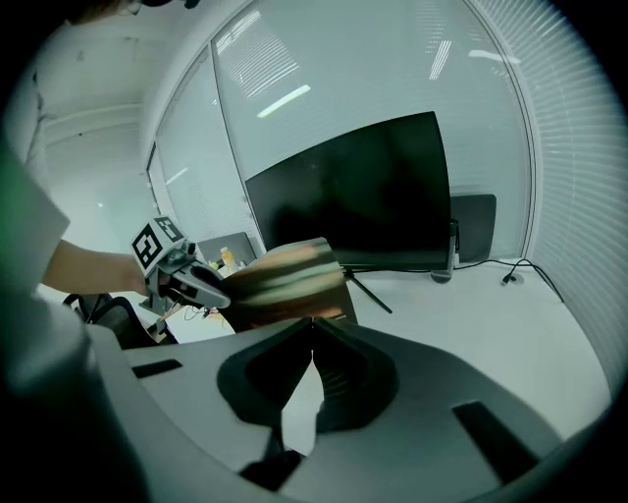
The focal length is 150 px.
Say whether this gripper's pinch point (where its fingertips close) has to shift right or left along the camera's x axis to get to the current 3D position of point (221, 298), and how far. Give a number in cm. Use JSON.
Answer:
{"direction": "left", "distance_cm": 14.1}

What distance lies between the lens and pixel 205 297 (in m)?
0.19

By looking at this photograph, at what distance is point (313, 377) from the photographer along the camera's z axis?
0.865ft

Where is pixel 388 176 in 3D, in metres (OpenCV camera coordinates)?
(0.162, -0.163, 0.294)

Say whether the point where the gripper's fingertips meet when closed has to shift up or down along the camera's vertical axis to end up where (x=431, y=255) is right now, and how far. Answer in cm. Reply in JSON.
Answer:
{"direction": "up", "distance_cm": 3.6}

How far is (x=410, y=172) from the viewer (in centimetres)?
26.8

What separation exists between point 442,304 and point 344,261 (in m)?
0.31

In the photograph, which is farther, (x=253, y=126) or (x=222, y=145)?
(x=222, y=145)

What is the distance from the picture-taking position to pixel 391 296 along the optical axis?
424 mm

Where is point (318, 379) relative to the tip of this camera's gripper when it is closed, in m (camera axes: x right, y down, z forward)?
(0.013, 0.225, 0.150)

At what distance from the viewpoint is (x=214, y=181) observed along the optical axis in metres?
0.78

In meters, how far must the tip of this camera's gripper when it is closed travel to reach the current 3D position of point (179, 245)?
0.25

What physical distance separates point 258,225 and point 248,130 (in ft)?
1.55

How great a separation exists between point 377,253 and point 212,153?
1.03 m

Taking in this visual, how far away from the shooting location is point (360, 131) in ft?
0.91

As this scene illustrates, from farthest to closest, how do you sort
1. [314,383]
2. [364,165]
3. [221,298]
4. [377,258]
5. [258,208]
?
[258,208] > [377,258] > [364,165] > [314,383] > [221,298]

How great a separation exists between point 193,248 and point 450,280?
698 millimetres

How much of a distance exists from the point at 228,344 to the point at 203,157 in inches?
45.69

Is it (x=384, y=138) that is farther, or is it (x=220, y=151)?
(x=220, y=151)

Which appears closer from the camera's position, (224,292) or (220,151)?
(224,292)

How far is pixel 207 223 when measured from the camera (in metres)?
1.00

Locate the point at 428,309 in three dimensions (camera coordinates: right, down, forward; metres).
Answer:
(0.307, 0.166, 0.331)

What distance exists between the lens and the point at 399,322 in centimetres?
33.0

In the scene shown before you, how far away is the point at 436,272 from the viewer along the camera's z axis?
40.0 cm

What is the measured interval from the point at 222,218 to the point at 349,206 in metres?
0.88

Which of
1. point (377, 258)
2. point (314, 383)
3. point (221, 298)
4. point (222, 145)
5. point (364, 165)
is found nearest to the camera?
point (221, 298)

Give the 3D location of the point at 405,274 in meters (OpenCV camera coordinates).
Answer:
(0.330, 0.093, 0.492)
